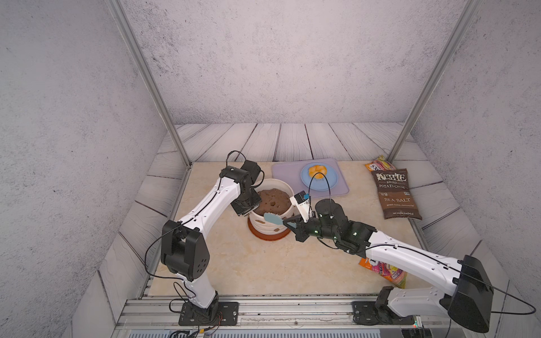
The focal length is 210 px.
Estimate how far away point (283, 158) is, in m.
1.257
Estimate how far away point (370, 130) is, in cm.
111.2
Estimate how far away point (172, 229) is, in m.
0.460
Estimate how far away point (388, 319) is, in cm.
64.5
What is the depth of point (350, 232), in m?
0.566
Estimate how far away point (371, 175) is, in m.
1.152
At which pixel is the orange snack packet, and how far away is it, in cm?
(380, 164), 117.3 cm
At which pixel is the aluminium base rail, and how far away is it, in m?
(264, 312), 0.760 m
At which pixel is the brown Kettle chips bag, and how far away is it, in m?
(396, 202), 1.028 m
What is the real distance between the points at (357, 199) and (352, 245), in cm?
56.9
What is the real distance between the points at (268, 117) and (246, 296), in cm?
79.4
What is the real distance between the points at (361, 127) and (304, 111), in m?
0.319
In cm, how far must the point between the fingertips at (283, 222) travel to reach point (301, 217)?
10.1
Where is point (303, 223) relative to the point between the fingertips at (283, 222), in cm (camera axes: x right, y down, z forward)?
6.1, -1.4, -8.4
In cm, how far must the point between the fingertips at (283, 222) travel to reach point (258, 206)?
10.9
